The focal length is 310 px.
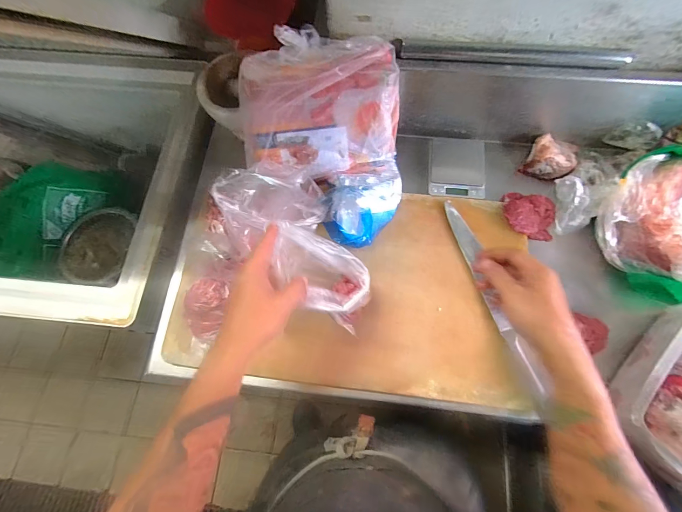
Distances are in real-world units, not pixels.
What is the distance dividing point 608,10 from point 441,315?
50.7cm

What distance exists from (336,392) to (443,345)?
191 millimetres

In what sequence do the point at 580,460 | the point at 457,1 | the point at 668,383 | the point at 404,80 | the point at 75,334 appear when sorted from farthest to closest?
the point at 75,334, the point at 404,80, the point at 457,1, the point at 668,383, the point at 580,460

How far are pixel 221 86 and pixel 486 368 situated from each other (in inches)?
28.28

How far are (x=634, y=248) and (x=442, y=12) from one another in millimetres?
491

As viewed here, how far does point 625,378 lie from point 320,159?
59.7 centimetres

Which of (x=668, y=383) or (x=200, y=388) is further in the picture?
(x=668, y=383)

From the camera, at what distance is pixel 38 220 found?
701 millimetres

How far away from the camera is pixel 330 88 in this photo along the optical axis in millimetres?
515

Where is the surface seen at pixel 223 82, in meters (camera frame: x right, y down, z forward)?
(-0.238, -0.351, 0.637)

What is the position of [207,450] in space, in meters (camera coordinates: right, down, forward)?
(-0.135, 0.196, 0.318)

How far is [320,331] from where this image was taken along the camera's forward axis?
0.514 metres

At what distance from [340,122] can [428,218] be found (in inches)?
9.06

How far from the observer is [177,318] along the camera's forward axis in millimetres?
531

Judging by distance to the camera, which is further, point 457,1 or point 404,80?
point 404,80

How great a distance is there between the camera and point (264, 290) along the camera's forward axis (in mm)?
339

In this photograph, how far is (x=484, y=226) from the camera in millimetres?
564

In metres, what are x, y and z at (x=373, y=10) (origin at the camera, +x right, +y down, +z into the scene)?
(0.050, -0.382, 0.490)

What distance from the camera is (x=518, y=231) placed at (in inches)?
21.78

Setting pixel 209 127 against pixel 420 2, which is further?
pixel 209 127

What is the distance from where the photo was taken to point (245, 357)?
328mm

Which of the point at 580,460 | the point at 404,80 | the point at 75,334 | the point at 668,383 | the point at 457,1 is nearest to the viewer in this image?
the point at 580,460

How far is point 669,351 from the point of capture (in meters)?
0.429
